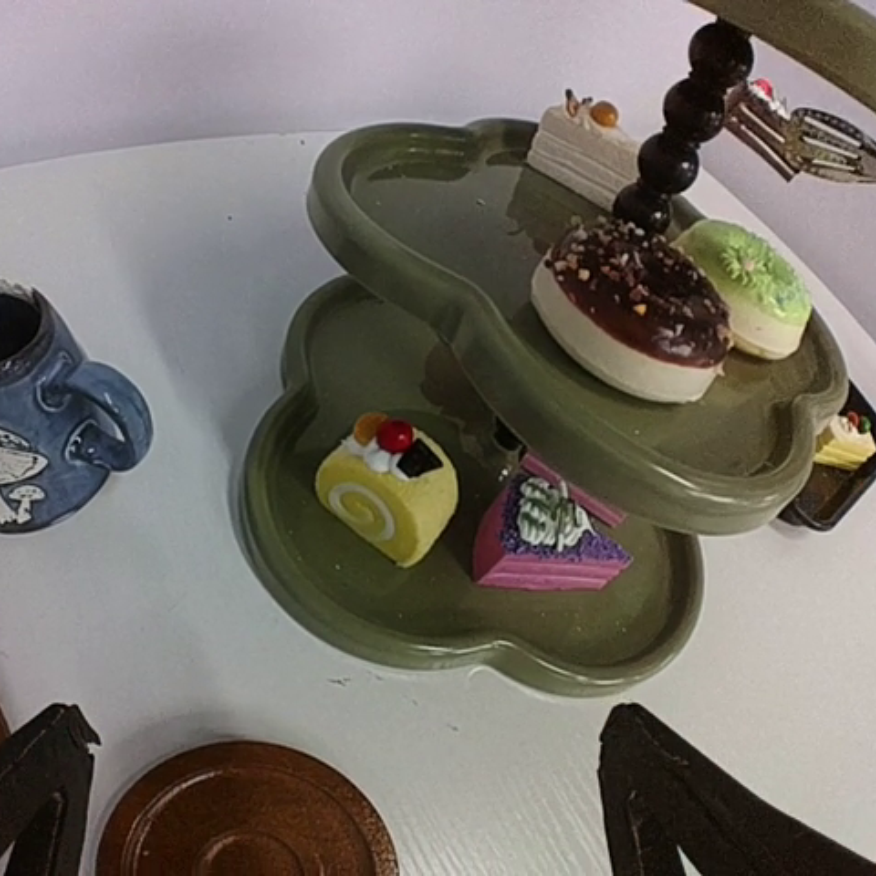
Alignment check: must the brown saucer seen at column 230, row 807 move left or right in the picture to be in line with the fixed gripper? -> Right
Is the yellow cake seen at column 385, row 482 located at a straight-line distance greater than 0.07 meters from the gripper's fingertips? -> Yes
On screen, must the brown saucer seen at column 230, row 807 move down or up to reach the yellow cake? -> Up
